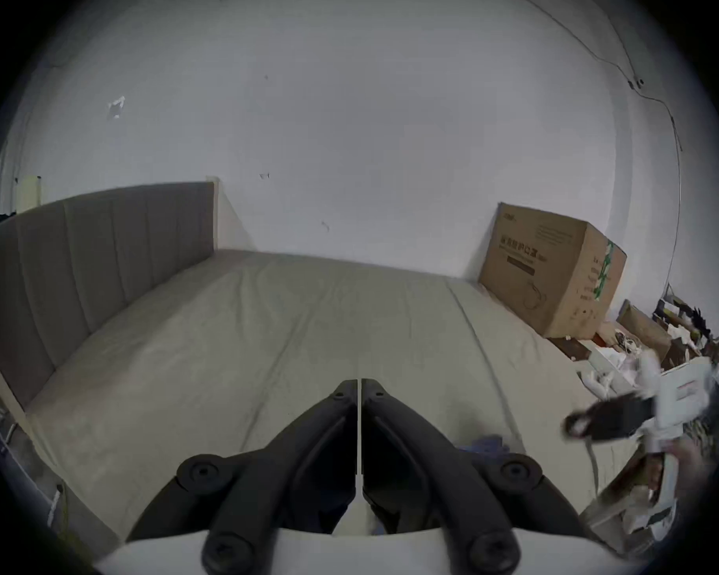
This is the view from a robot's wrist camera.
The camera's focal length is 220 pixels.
> Figure out whether pixel (x=540, y=200) or pixel (x=314, y=133) is nearer the camera.
pixel (x=314, y=133)
> What distance separates pixel (x=476, y=182) from the camera?
1.013 m
> From this vantage point, how far off is pixel (x=356, y=289)?
0.818 m
